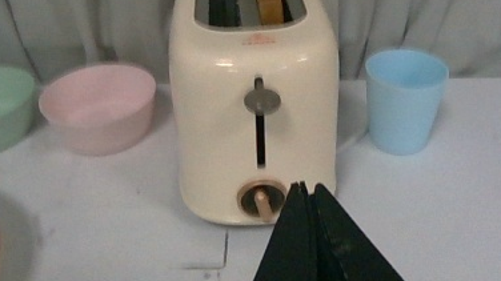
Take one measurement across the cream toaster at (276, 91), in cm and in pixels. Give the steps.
Real size ≈ 12.0 cm
Edges: (172, 91), (337, 91)
Size in the image = 337 - 172 = 165 px
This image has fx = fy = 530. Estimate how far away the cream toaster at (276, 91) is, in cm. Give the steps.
Distance from the camera = focal length * real size / size in the image = 530 * 12.0 / 165 = 38.5 cm
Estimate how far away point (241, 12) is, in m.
0.440
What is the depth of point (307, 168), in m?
0.403
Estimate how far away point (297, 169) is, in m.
0.400
